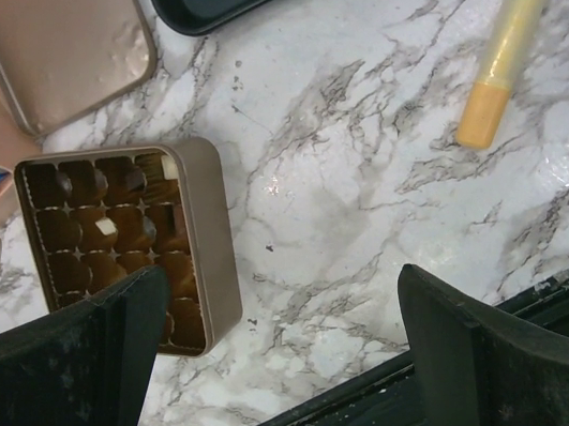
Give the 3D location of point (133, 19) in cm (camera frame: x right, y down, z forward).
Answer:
(-12.9, -16.5, 36.5)

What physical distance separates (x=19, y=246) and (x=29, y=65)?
0.686 feet

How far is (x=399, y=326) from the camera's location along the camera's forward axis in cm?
34.6

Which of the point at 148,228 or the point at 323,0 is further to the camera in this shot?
the point at 148,228

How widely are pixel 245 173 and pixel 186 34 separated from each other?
0.388 feet

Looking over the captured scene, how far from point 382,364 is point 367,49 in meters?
0.259

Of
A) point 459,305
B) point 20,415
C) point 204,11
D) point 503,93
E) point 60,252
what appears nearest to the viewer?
point 20,415

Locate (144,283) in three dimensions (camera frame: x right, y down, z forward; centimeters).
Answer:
(-4.3, 2.1, 12.8)

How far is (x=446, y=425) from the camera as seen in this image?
0.101m

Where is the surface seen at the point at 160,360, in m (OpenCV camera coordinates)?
(-0.136, 0.162, 0.459)

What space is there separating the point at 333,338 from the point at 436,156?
0.594ft

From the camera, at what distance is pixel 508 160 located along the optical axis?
0.939 ft

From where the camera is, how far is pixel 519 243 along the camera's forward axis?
0.972 feet

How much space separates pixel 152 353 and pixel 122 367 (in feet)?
0.079

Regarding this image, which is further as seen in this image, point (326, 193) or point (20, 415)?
point (326, 193)

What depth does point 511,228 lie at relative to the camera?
0.971 ft

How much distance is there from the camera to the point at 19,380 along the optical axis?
7.2 cm

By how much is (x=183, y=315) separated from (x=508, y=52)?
0.321 m

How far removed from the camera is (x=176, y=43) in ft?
1.180

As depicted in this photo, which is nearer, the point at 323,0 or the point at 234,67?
the point at 323,0

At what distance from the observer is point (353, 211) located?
0.338 m

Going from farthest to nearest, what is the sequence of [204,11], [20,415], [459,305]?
1. [204,11]
2. [459,305]
3. [20,415]

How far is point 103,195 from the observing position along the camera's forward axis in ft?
1.230
